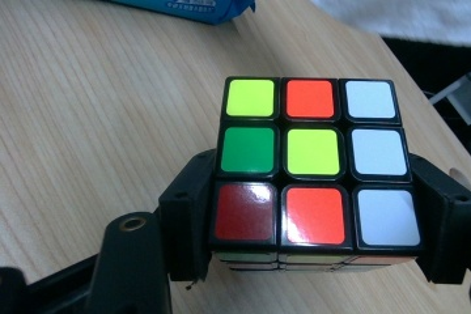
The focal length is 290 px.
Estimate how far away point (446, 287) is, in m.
0.23
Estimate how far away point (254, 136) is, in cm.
7.5
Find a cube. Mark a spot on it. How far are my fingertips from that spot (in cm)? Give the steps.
Where the fingertips would meet: at (299, 173), depth ≈ 11.2 cm
Cube: at (312, 164), depth ≈ 7.1 cm
Ahead = object depth − fingertip depth = 7.1 − 11.2 = -4.1 cm
Right of the fingertips ≈ 0.0 cm
Down from the fingertips ≈ -0.5 cm
Distance = √(ahead² + right² + down²) = √((-4.1)² + 0.0² + (-0.5)²) = 4.1 cm
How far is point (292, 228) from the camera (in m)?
0.06
